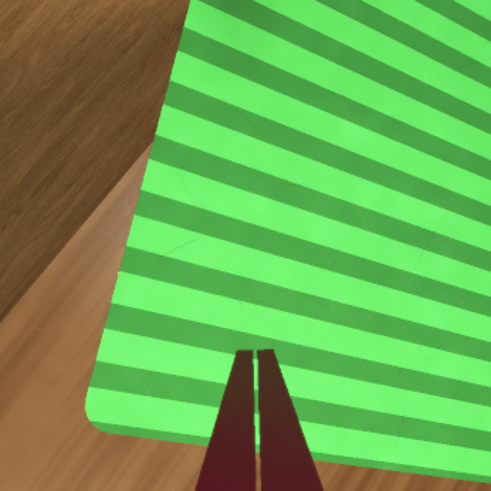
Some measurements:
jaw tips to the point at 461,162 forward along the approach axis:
138 mm
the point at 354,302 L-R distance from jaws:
right 47 mm
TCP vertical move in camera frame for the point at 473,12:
up
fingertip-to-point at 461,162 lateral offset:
right 106 mm
